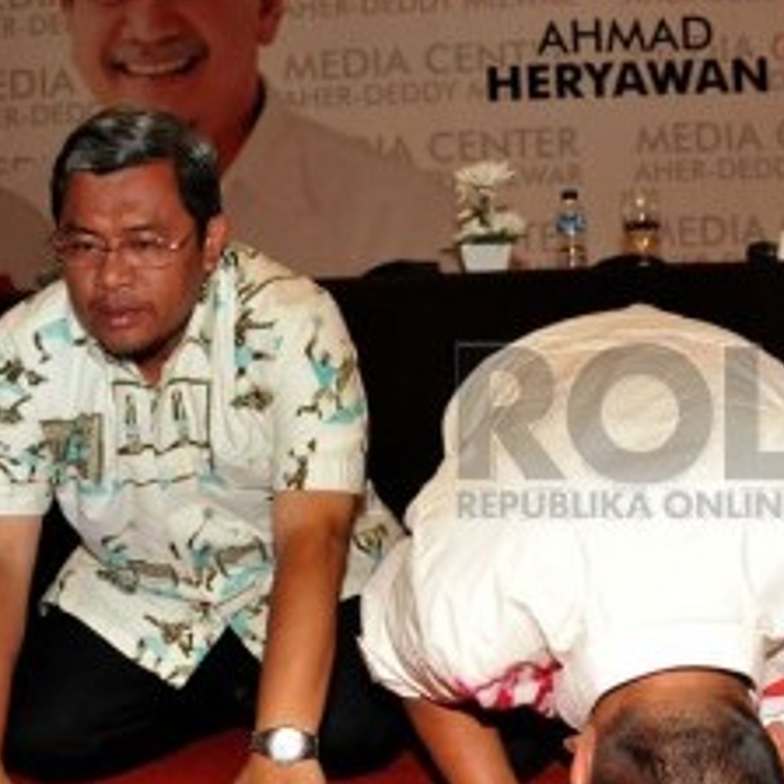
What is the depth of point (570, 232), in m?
3.449
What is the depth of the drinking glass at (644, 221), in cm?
329.5
